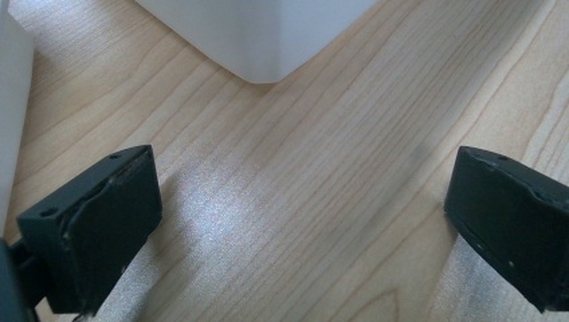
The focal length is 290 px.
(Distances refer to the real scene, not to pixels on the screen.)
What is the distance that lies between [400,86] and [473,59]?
3.6 centimetres

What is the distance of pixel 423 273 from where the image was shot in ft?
0.296

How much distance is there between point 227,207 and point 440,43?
0.372ft

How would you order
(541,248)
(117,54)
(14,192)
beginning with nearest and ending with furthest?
(541,248)
(14,192)
(117,54)

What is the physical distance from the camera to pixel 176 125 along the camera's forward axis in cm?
10.9

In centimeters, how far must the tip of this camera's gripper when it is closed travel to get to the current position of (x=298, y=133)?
0.6

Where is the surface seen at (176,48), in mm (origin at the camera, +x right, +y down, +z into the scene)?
(-46, -47, 122)

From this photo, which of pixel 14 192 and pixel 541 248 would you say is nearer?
pixel 541 248

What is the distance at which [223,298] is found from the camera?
0.285ft

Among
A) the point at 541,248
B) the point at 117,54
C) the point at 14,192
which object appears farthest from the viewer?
the point at 117,54

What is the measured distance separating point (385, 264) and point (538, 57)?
0.114m

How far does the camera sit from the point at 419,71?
12.0cm

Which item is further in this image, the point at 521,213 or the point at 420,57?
the point at 420,57

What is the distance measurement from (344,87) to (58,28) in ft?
0.412

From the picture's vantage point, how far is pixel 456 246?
3.69 inches

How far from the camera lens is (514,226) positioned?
0.064m

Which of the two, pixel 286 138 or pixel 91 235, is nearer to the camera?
pixel 91 235

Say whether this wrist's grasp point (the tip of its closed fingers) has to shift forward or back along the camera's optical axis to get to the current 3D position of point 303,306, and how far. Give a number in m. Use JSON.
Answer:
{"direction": "back", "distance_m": 0.021}

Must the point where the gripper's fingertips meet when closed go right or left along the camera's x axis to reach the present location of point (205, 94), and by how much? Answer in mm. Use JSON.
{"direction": "left", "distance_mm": 36}

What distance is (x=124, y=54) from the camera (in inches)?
4.76

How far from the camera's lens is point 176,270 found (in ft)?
0.294

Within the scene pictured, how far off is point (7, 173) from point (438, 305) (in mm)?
146

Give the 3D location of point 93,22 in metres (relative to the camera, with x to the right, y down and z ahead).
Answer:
(-0.084, -0.061, 0.127)

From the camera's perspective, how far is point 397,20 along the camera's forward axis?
5.14 inches

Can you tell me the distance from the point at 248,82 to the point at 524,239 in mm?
98

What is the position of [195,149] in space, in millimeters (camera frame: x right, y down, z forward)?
(-32, -4, 105)

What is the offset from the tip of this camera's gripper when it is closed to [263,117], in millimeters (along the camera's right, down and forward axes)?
(-13, -12, 3)
